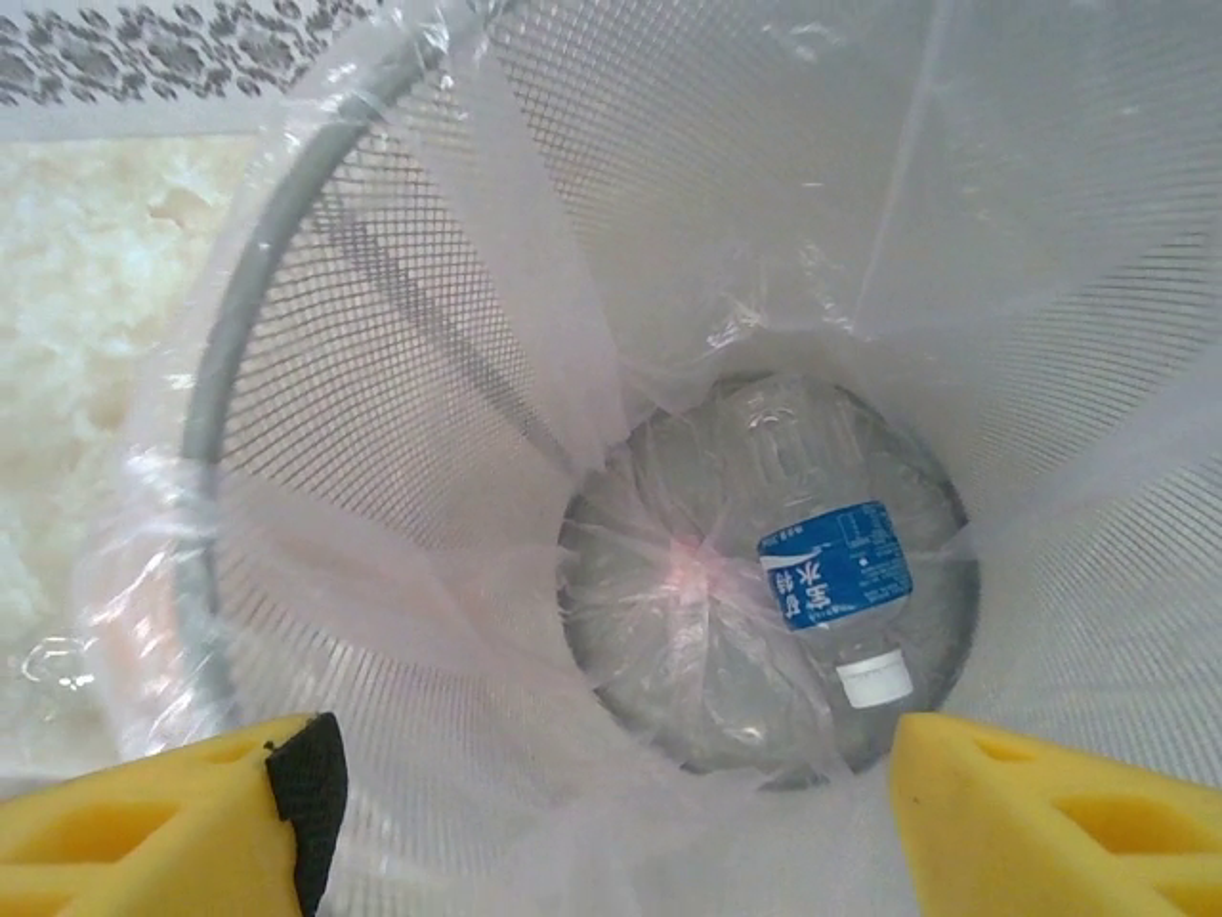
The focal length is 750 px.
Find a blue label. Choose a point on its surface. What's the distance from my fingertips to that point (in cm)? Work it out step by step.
Where the fingertips would meet: pixel (616, 750), depth ≈ 9.3 cm
Blue label: pixel (837, 564), depth ≈ 34.1 cm
Forward = object depth - fingertip depth = 34.1 - 9.3 = 24.8 cm
Right of the fingertips ≈ 10.2 cm
Down from the fingertips ≈ 0.9 cm
Distance = √(forward² + right² + down²) = √(24.8² + 10.2² + 0.9²) = 26.8 cm
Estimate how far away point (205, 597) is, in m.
0.14
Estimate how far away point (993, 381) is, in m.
0.27
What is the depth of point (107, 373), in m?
0.49
